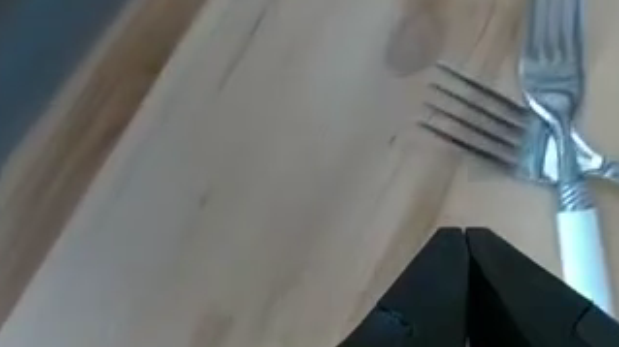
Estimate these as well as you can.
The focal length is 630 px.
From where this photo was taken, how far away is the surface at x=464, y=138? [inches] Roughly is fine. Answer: Roughly 8 inches.
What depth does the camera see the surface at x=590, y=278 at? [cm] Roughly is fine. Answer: I'd say 20 centimeters.
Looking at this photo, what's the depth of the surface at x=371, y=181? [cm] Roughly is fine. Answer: About 20 centimeters from the camera.
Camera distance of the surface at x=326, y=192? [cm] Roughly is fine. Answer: Looks like 20 centimeters.
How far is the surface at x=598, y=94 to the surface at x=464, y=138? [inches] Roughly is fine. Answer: Looks like 2 inches.
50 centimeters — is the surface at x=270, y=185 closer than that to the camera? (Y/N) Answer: Y.
